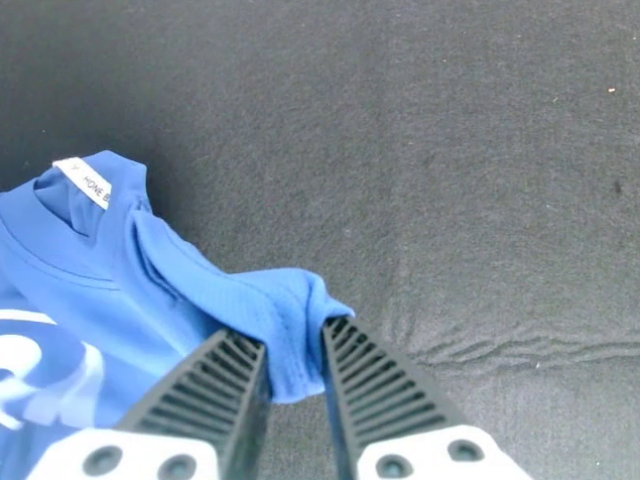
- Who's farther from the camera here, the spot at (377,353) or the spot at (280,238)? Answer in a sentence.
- The spot at (280,238) is more distant.
